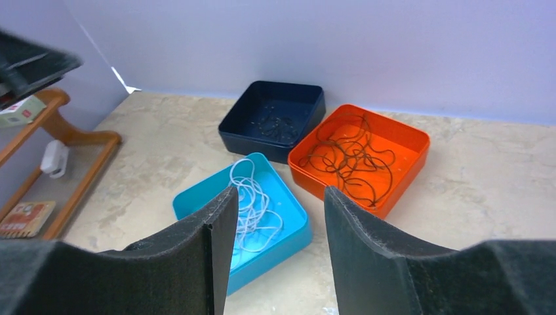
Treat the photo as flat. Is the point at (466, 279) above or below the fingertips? In the photo, the point at (466, 279) is below the fingertips.
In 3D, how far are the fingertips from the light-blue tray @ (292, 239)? Around 286 millimetres, I'd say.
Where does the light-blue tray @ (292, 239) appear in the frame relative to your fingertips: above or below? The light-blue tray @ (292, 239) appears below the fingertips in the frame.
